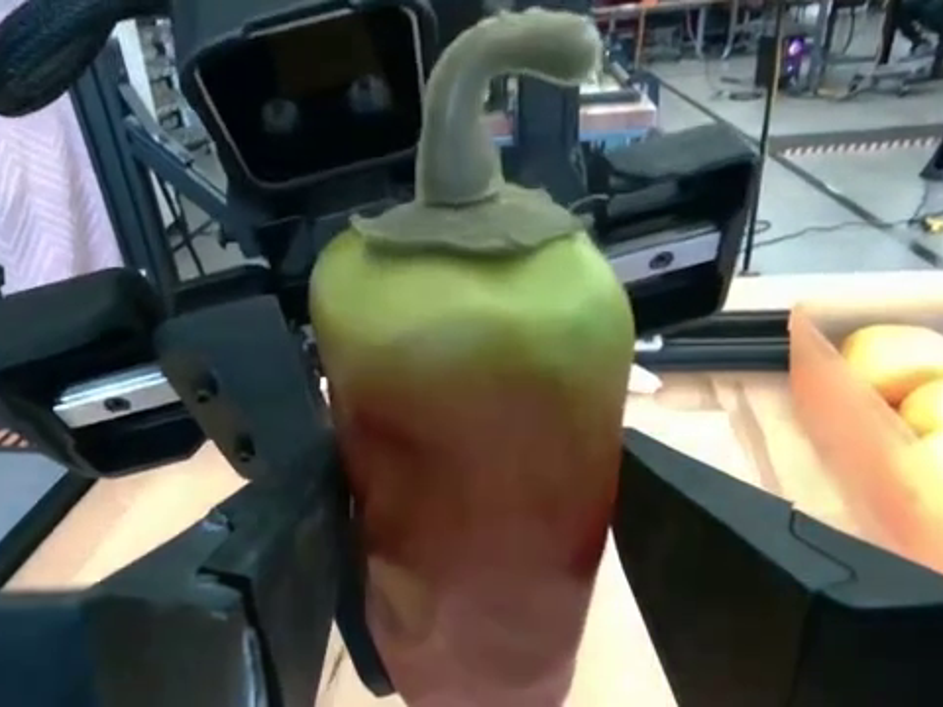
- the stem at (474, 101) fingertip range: 5.9 cm
